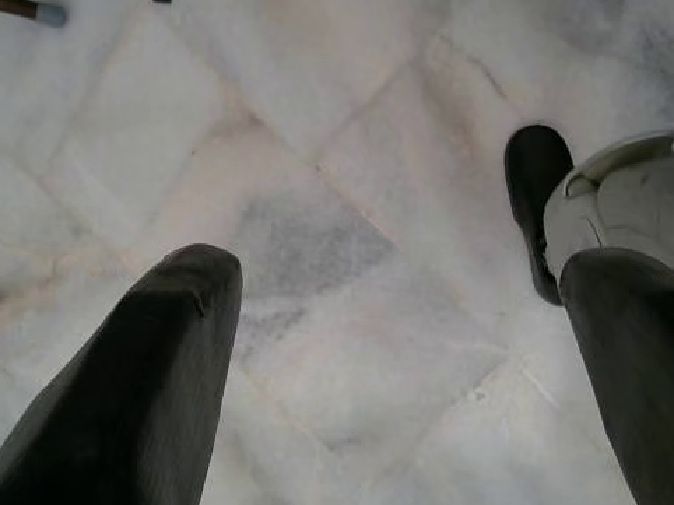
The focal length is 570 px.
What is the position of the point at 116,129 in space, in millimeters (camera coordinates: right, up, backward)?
(-254, 142, -667)

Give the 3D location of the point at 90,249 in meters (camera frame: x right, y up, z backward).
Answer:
(-0.297, 0.004, -0.705)

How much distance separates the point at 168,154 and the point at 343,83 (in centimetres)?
21.7

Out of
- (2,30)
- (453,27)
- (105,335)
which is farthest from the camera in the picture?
(2,30)

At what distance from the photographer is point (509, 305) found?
2.034 ft

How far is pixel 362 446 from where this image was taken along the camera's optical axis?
68.1 centimetres

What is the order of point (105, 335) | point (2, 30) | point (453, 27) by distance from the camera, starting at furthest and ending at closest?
point (2, 30) > point (453, 27) > point (105, 335)

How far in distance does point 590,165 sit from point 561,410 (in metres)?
0.356

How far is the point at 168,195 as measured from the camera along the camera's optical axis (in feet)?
2.201

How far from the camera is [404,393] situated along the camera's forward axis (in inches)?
25.98

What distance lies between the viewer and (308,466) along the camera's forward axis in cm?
69.9

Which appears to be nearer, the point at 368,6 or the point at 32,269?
the point at 368,6

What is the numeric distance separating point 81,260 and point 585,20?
2.067ft

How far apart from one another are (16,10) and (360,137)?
39.2cm

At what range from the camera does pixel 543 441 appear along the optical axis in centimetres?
63.9

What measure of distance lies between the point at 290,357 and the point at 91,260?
26.9cm

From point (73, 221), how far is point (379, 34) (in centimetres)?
42.4

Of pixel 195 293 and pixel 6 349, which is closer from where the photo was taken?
pixel 195 293

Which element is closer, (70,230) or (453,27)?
(453,27)

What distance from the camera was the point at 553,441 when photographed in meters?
0.637

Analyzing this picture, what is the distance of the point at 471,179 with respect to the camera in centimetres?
60.4

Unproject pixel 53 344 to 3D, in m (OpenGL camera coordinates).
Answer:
(-0.357, -0.116, -0.743)

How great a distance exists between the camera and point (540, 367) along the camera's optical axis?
62.5 centimetres
